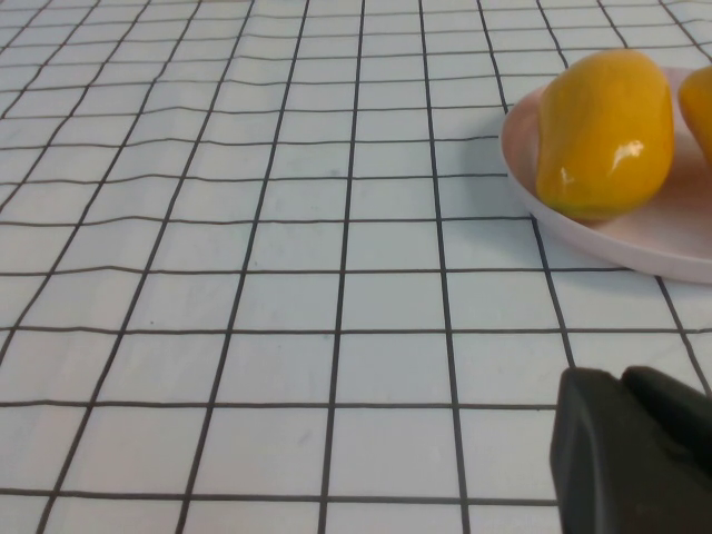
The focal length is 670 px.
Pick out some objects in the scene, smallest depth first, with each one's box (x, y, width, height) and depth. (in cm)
1. yellow fruit: [536, 50, 138, 169]; 30.2 cm
2. pink plate: [501, 68, 211, 216]; 32.8 cm
3. yellow fruit: [679, 67, 33, 98]; 34.0 cm

